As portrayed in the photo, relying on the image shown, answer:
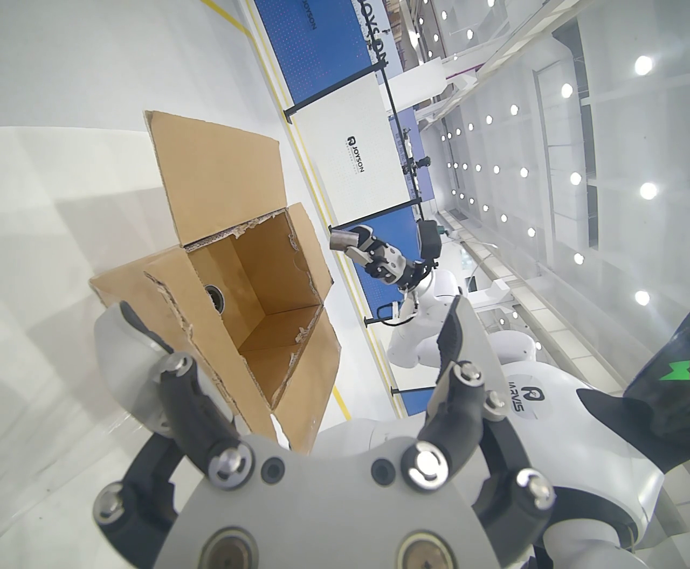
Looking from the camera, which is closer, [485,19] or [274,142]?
[274,142]

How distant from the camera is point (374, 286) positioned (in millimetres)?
3611

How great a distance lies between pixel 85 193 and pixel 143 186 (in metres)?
0.10

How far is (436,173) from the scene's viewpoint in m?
7.39

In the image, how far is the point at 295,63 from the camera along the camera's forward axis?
8.464 ft

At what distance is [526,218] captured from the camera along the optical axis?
574.9 cm

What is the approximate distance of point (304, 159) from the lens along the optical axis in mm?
2986

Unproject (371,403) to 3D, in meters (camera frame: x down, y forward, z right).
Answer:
(1.457, 3.257, 0.526)

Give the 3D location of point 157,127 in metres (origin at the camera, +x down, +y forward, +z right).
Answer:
(-0.142, 0.217, -0.151)

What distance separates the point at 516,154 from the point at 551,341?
13.261ft

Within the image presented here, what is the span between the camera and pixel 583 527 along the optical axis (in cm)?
28.0

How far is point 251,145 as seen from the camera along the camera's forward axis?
36.9cm

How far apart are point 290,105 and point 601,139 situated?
15.811 feet

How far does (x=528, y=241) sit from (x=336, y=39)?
5.88 metres

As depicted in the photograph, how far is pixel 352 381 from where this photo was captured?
2.92 m

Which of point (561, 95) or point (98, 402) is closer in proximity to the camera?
point (98, 402)

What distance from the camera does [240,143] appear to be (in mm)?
342

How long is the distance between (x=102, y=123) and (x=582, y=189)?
20.893 feet

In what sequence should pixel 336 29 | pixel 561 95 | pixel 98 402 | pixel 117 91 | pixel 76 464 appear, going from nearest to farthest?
pixel 76 464 → pixel 98 402 → pixel 117 91 → pixel 336 29 → pixel 561 95

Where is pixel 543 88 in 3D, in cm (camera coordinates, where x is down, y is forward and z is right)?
(-365.9, 430.2, 388.3)

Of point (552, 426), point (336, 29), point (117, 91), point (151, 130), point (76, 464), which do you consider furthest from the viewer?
point (336, 29)

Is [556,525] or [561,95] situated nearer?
[556,525]

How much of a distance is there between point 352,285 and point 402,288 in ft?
10.37
